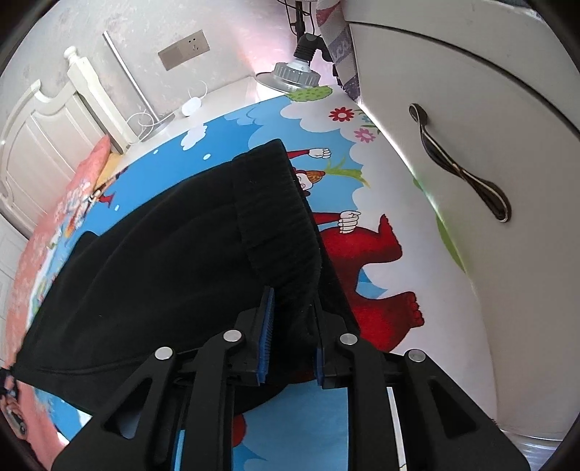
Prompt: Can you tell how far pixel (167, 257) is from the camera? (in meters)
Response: 0.168

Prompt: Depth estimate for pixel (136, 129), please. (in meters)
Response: 0.676

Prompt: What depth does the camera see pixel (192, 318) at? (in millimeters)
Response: 139

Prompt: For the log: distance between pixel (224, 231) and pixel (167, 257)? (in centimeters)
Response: 5.7

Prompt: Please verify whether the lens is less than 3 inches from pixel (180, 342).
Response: Nope.

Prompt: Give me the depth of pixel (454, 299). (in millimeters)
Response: 128

